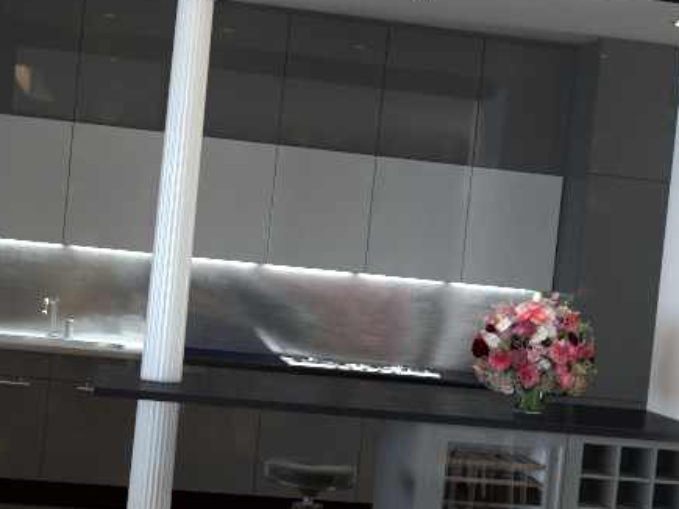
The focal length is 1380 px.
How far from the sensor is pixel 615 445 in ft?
19.4

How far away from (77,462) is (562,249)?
10.4 feet

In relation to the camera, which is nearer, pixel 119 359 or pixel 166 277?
pixel 166 277

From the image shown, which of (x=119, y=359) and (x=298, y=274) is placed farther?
(x=298, y=274)

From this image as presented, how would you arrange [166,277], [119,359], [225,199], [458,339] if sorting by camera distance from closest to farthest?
[166,277] → [119,359] → [225,199] → [458,339]

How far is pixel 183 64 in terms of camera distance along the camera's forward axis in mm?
5971

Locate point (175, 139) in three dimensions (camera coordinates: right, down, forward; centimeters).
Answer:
(-70, -49, 597)

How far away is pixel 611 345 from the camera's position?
818 cm

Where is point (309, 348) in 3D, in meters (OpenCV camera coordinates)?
(-0.19, 0.60, 8.71)

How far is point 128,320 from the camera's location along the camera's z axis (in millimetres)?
8540

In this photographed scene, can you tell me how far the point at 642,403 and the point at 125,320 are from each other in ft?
10.4

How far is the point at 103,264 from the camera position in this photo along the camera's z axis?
852 cm

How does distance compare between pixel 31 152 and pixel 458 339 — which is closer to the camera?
pixel 31 152

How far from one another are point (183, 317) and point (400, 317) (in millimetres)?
2990

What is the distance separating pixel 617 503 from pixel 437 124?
3107 millimetres

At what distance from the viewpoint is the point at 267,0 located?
8138mm

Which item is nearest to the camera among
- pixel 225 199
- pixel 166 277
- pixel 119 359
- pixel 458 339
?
pixel 166 277

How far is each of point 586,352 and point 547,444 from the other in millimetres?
500

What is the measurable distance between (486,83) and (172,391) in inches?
144

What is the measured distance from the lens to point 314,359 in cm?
831

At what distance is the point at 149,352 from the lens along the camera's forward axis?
19.6ft

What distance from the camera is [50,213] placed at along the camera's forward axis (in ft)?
26.6

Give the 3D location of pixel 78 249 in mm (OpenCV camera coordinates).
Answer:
(-1592, -31, 8493)
